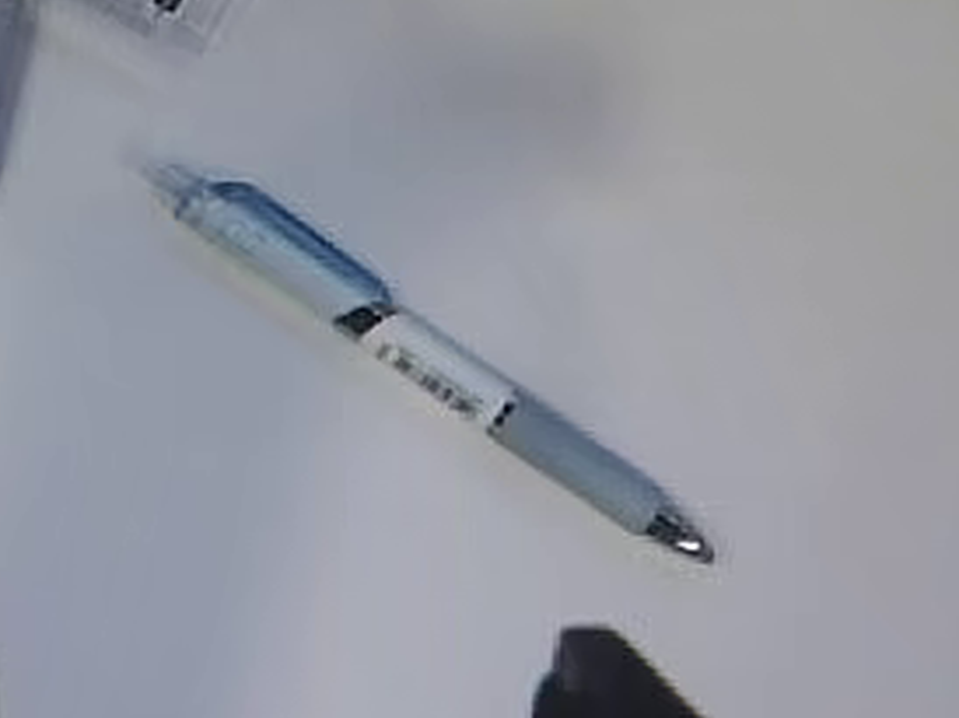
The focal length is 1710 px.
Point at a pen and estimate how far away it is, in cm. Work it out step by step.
Pixel: (225, 211)
Endpoints: (160, 165), (712, 548)
Size in pixels = sqrt((712 - 160)^2 + (548 - 165)^2) = 672 px
Actual size ≈ 14.7 cm
Depth = focal length * actual size / size in pixels = 1710 * 14.7 / 672 = 37.4 cm
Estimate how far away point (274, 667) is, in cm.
36.8
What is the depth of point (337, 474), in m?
0.375
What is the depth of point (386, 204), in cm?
38.4
